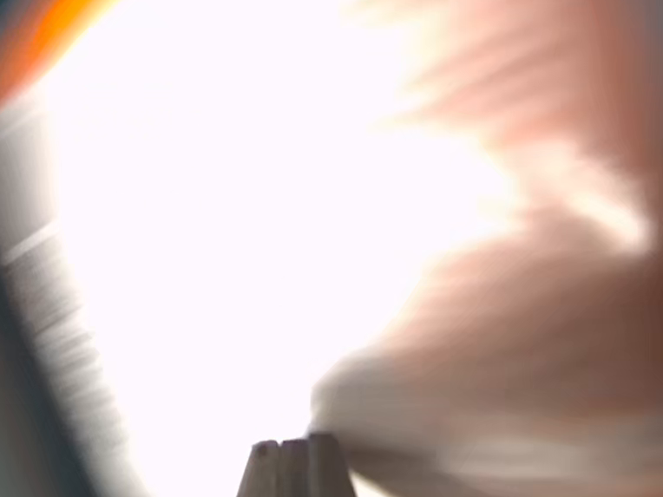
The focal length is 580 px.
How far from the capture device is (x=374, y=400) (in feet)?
0.386

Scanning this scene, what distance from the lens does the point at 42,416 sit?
160mm

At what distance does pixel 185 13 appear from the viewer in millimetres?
85

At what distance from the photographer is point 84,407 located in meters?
0.157

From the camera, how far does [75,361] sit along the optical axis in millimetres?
152

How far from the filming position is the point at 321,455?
0.092m

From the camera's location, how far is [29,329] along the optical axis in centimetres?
15.7
